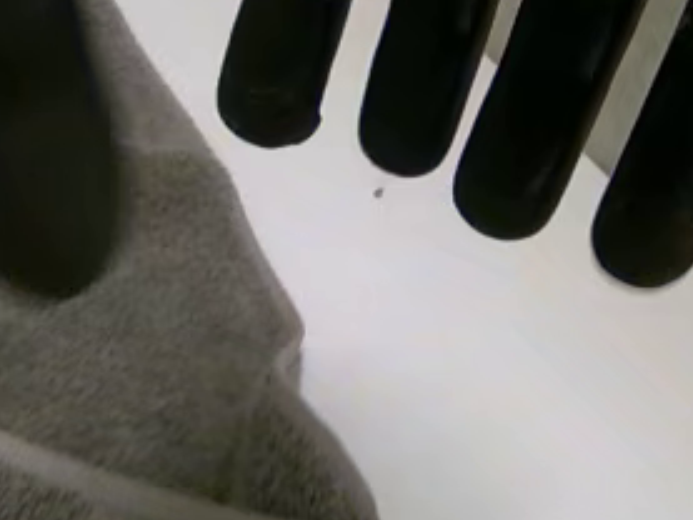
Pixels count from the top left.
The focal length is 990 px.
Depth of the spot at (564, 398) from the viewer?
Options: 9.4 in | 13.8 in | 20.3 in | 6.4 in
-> 20.3 in
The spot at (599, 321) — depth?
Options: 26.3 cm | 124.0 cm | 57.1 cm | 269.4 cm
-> 57.1 cm
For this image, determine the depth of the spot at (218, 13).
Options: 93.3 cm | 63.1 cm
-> 63.1 cm
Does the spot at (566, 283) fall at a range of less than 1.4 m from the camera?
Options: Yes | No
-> Yes
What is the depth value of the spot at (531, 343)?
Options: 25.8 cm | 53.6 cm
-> 53.6 cm
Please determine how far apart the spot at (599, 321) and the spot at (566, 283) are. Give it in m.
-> 0.030 m
